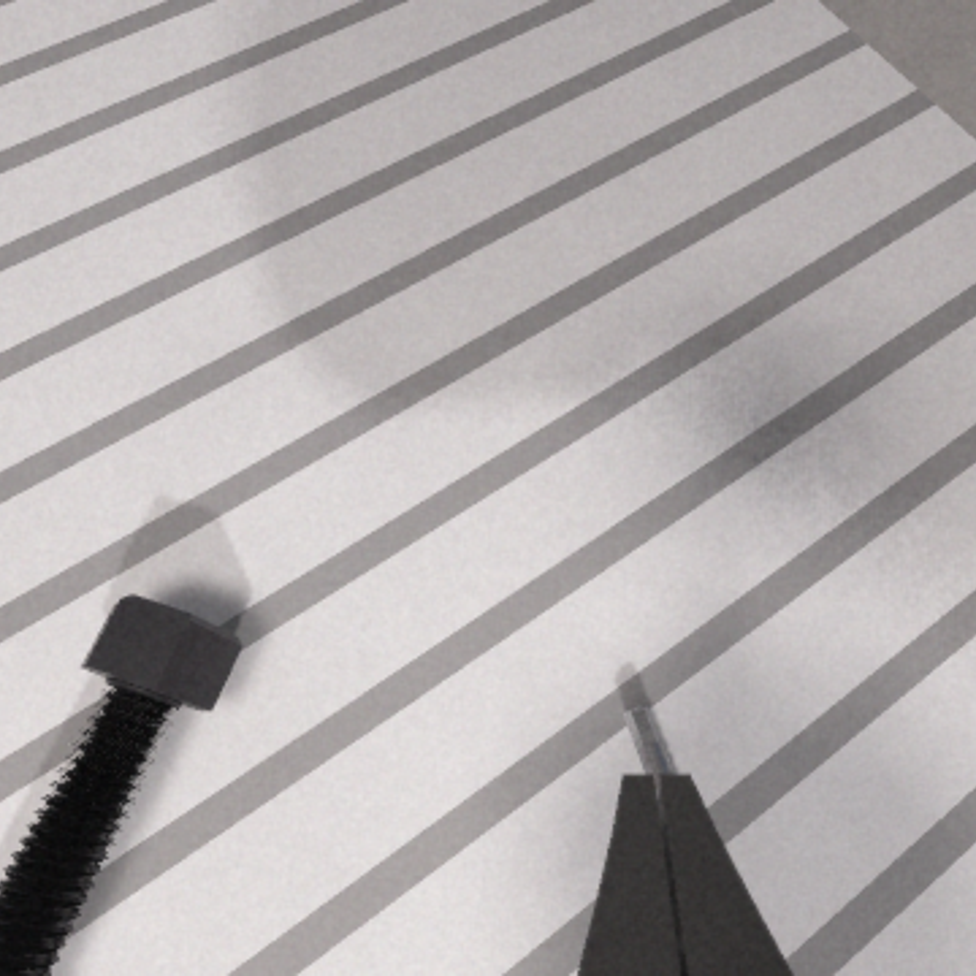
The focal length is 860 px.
fingertips to the bolt along approach axis: 2.4 inches
point <153, 551> along-axis offset from the gripper tips: 5.1 inches
tool-frame up/down offset to the bolt: down 2.4 inches
sideways move to the bolt: left 4.8 inches
point <153, 551> offset left or right of the gripper: left 5.1 inches
